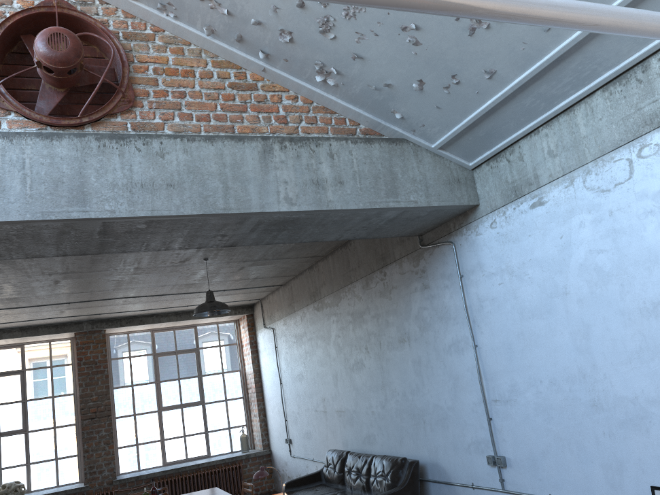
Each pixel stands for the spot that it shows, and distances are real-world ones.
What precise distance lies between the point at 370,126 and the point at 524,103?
1415mm

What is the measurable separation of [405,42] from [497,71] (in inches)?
28.4

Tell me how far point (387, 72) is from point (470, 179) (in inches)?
57.8

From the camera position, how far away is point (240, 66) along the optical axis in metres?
5.26

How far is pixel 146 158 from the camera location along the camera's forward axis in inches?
182

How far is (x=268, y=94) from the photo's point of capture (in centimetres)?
529

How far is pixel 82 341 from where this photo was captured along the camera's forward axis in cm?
1183

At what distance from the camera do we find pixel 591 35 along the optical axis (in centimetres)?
398

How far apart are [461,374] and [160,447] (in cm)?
856

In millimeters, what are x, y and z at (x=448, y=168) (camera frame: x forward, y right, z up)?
(5685, 1115, 740)

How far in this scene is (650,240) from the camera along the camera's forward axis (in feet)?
13.3

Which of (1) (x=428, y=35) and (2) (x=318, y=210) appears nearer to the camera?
(1) (x=428, y=35)

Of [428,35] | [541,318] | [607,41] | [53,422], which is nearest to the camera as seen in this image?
[607,41]

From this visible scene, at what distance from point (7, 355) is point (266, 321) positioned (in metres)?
5.16

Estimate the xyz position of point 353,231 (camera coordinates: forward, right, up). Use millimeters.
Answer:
(5997, 230, 159)

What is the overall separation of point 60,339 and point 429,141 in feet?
32.0

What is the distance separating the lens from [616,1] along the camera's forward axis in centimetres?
368

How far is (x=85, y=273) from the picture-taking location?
26.3 feet

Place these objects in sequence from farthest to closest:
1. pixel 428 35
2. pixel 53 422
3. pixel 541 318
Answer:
1. pixel 53 422
2. pixel 541 318
3. pixel 428 35

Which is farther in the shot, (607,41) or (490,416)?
(490,416)

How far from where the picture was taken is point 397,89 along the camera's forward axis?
502cm

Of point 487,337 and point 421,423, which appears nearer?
point 487,337

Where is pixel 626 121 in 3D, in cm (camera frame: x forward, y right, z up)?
(418, 205, 87)
